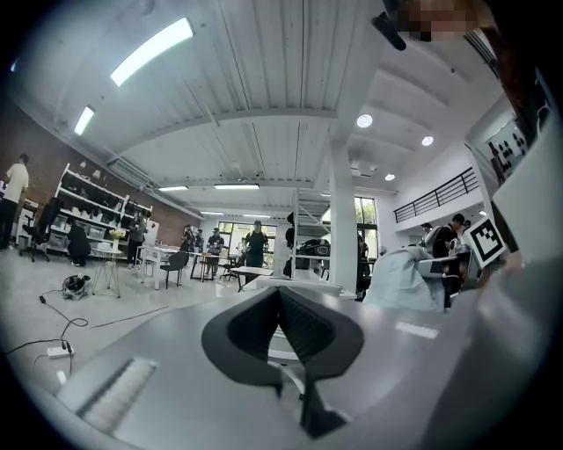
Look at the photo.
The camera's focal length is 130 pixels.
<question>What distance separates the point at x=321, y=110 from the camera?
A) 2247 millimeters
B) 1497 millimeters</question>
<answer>B) 1497 millimeters</answer>
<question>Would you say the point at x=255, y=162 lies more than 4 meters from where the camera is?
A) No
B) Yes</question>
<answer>A) No</answer>
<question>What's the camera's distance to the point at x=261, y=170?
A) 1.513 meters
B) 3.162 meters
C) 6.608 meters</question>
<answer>B) 3.162 meters</answer>
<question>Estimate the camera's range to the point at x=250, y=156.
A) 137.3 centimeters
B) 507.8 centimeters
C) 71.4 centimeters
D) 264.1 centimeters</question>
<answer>D) 264.1 centimeters</answer>
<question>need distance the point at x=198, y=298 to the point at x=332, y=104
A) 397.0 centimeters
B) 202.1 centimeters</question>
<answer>A) 397.0 centimeters</answer>
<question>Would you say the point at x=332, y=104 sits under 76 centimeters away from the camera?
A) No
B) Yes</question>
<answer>A) No</answer>
